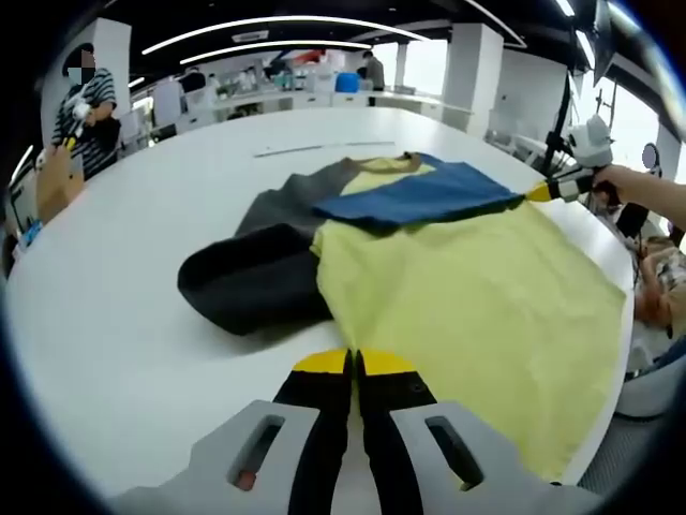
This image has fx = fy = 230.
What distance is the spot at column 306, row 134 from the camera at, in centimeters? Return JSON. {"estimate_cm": 46.3}
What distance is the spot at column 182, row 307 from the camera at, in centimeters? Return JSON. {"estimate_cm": 13.4}
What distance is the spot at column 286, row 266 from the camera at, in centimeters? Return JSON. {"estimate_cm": 14.3}
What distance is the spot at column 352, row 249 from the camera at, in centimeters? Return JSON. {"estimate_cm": 16.8}
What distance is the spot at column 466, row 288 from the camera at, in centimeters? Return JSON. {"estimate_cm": 15.4}
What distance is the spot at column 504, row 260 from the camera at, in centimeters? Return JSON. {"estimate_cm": 18.0}
